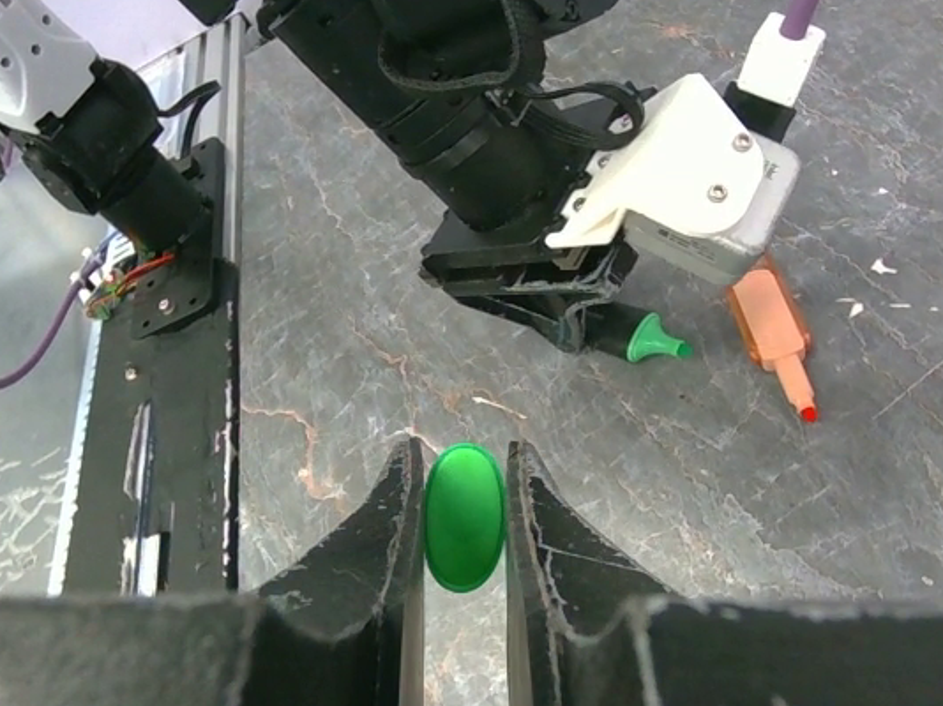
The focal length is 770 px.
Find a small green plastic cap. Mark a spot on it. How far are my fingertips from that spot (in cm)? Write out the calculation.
Where the fingertips would meet: at (470, 457), depth ≈ 15.0 cm
Small green plastic cap: at (463, 484), depth ≈ 13.6 cm
Ahead = object depth − fingertip depth = 13.6 − 15.0 = -1.4 cm
Right of the fingertips ≈ -0.1 cm
Down from the fingertips ≈ 0.3 cm
Distance = √(ahead² + right² + down²) = √((-1.4)² + (-0.1)² + 0.3²) = 1.4 cm
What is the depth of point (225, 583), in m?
0.401
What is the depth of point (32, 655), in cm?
3.3
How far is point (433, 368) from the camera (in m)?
0.422
